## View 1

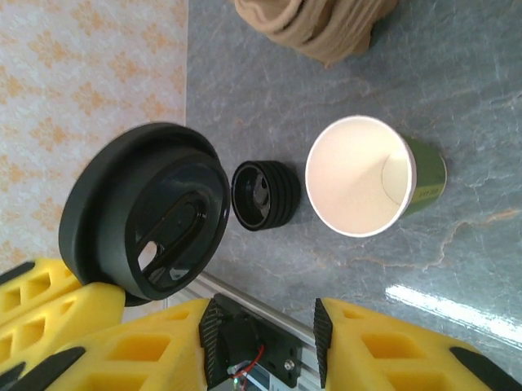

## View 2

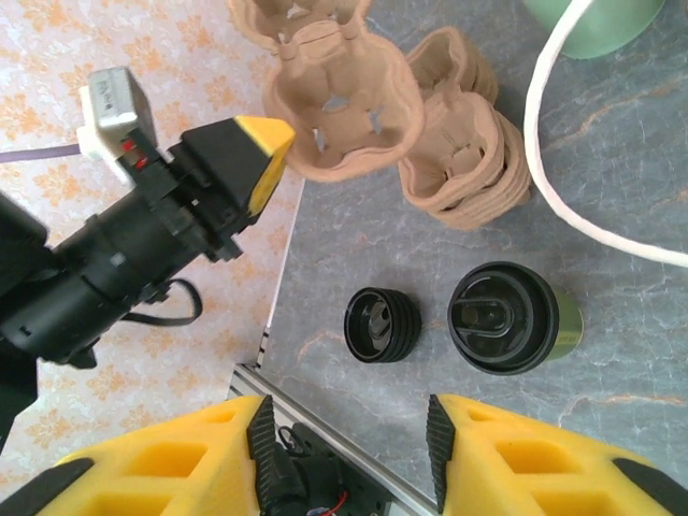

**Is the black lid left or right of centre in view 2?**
right

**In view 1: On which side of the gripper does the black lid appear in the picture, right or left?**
left

